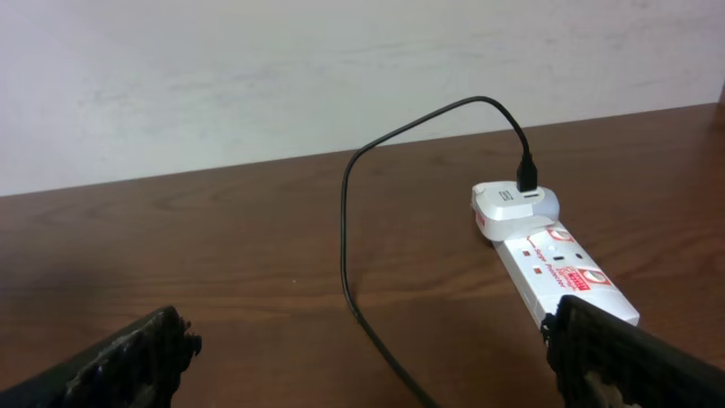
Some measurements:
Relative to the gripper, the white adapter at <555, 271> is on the right.
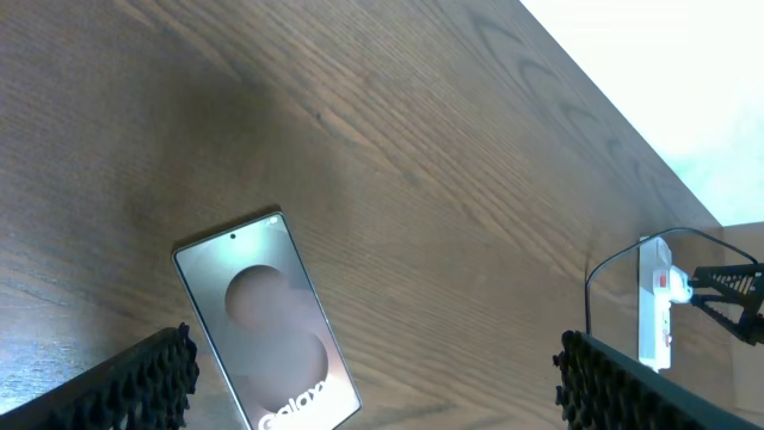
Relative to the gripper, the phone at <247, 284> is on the left.
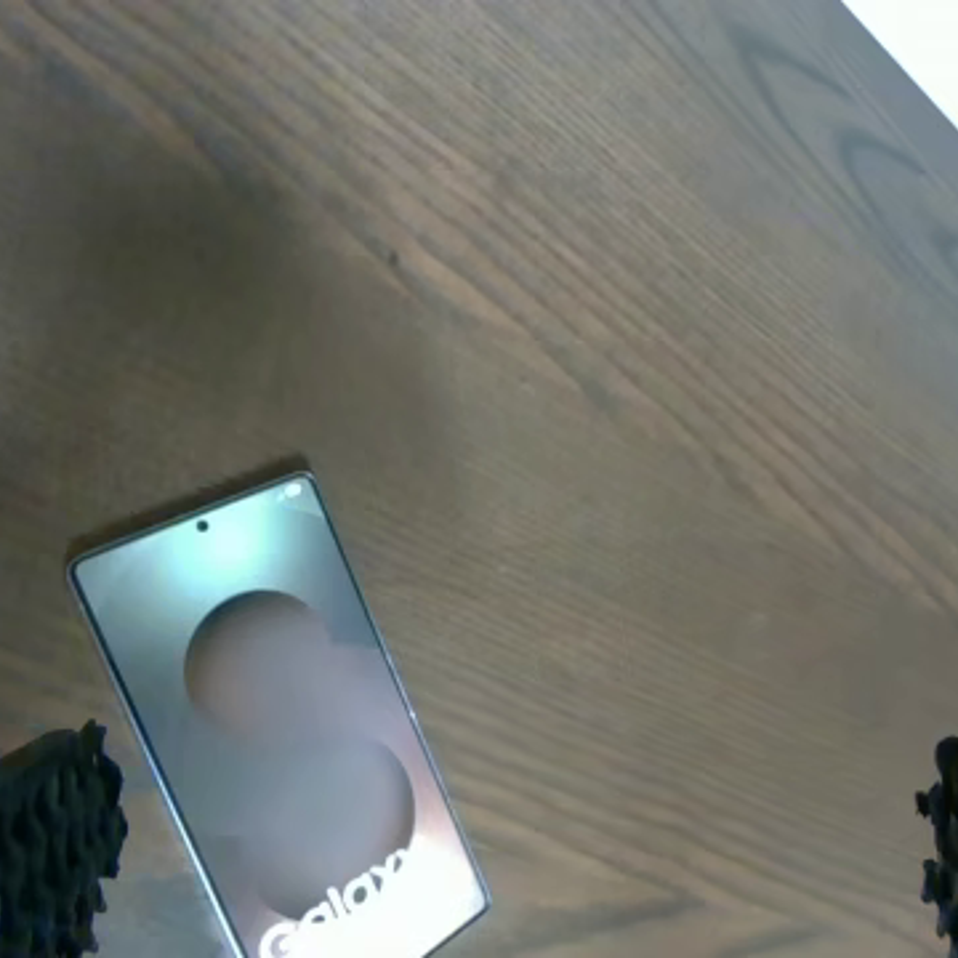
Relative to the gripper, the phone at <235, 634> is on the left.
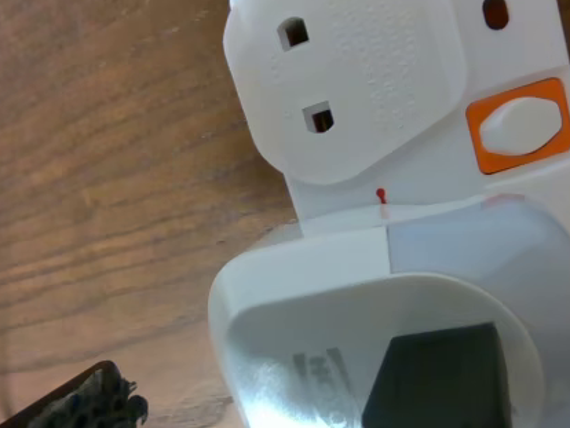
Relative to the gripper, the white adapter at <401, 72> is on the right.
